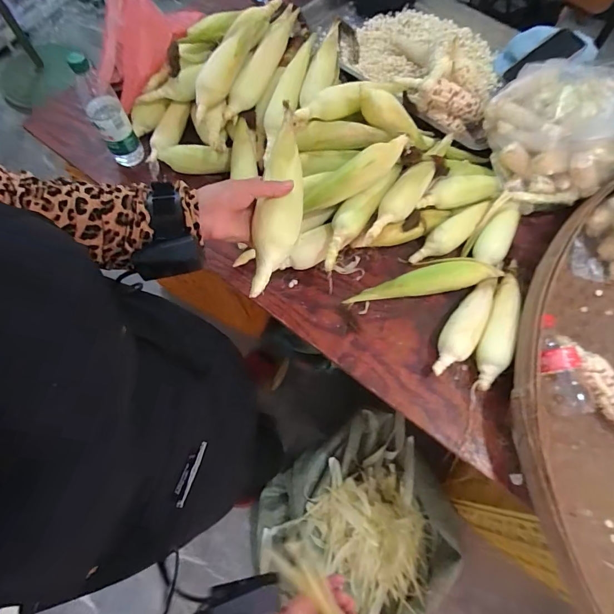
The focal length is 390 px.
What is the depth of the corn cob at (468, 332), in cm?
70.4
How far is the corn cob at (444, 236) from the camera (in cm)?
76.2
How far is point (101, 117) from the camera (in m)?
0.738
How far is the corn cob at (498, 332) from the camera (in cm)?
70.0
